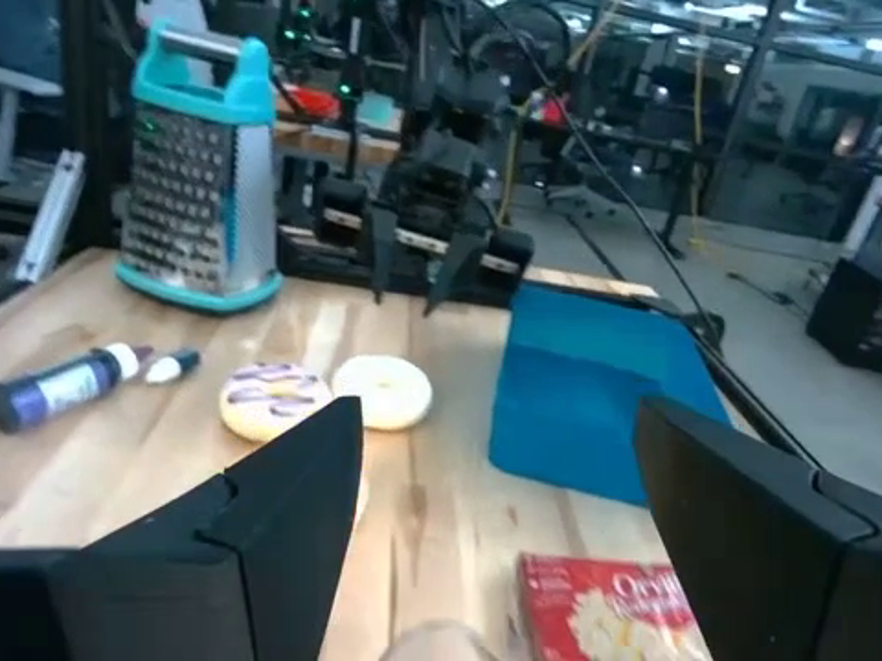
need to line the fingers up with the bottle at (24, 401), which way, left or right?
left
How much does the wrist need to advance for the fingertips to be even with the bottle at (24, 401) in mm?
246 millimetres
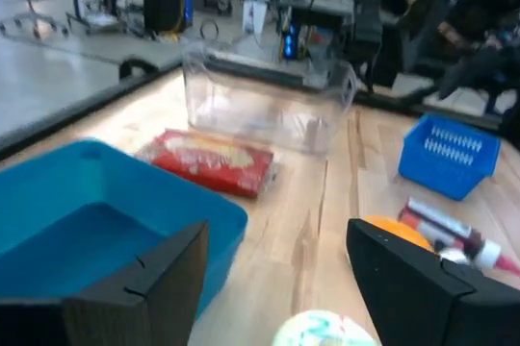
need to line the fingers up with the red food packet, which way, left or right?
left
How much does the wrist need to advance for the fingertips to be even with the red food packet in mm?
256 millimetres
